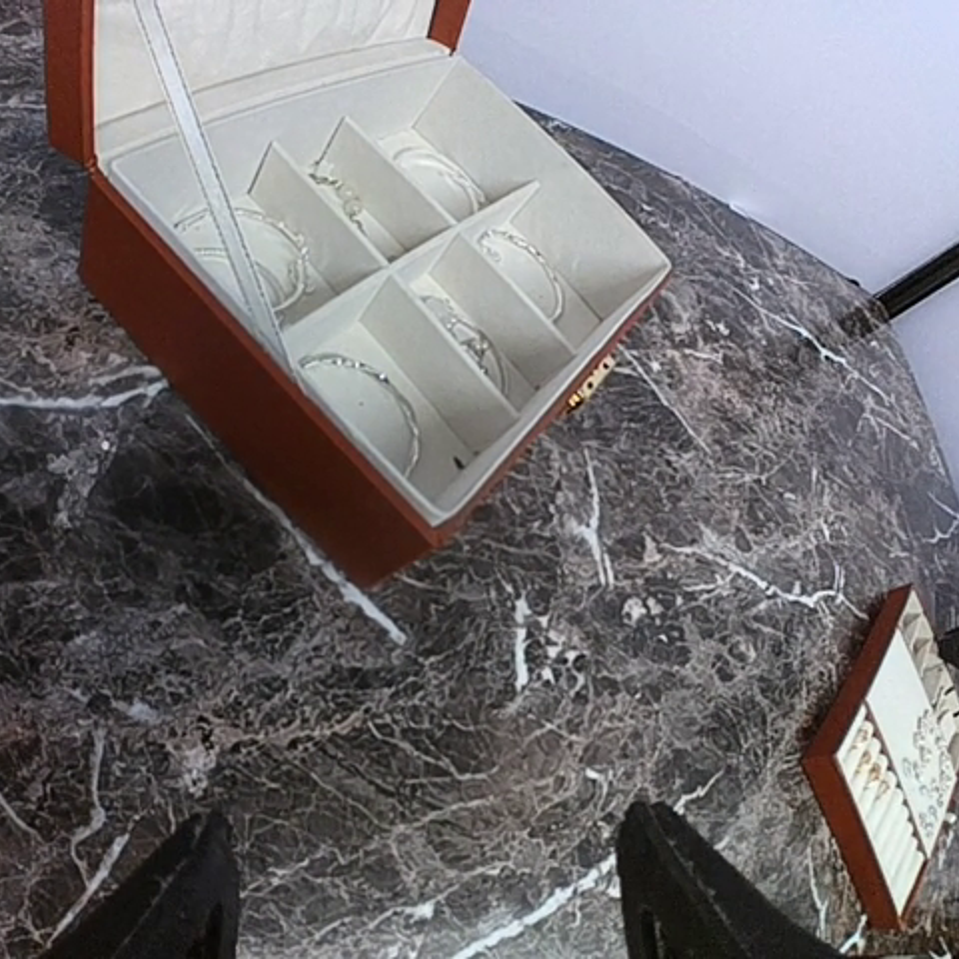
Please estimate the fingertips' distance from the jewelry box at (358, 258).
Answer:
That's about 23.3cm.
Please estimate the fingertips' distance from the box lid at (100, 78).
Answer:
That's about 23.8cm.
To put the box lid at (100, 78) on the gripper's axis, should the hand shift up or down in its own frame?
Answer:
Move the gripper up.
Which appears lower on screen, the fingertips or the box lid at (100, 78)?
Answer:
In the frame, the fingertips appear lower than the box lid at (100, 78).
